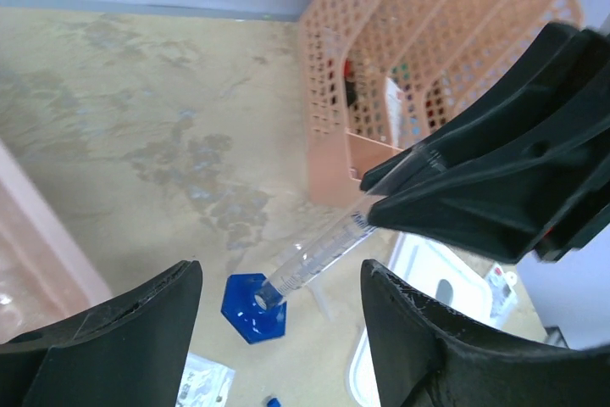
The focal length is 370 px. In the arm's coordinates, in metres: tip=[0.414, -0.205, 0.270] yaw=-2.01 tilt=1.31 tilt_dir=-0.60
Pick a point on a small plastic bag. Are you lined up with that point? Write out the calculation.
Small plastic bag: pixel (207, 381)
Where the gripper would land if lowered straight down: (151, 329)
Gap right in the image ≈ 0.060 m
Gap up in the image ≈ -0.045 m
Image right, in the arm's axes = (cos(yaw), sin(yaw)) = (cos(-2.01), sin(-2.01)) = (-0.425, -0.905)
Image up, in the arm's axes = (-sin(yaw), cos(yaw)) = (0.905, -0.425)
Move = gap right × image right + gap up × image up = 0.060 × (-0.425, -0.905) + (-0.045) × (0.905, -0.425) = (-0.066, -0.035) m
Goal = tip + move = (0.414, -0.205) + (-0.066, -0.035) = (0.348, -0.240) m
Length of the move = √((-0.066)² + (-0.035)²) = 0.075 m
Lined up (within 0.02 m)? 0.075 ≥ 0.02, so no
